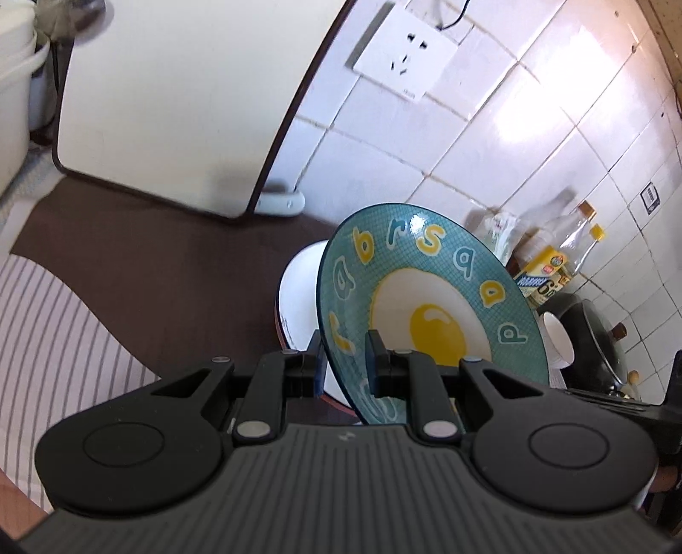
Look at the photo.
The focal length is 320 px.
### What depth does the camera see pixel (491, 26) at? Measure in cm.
The camera is 22.4 centimeters from pixel (491, 26).

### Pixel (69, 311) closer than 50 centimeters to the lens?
Yes.

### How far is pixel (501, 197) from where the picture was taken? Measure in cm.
Looks like 39.9 centimeters.

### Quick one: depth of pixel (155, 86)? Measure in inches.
I'd estimate 8.2 inches.

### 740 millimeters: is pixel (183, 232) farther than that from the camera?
No.

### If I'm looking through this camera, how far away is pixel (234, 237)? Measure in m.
0.359 meters, roughly.

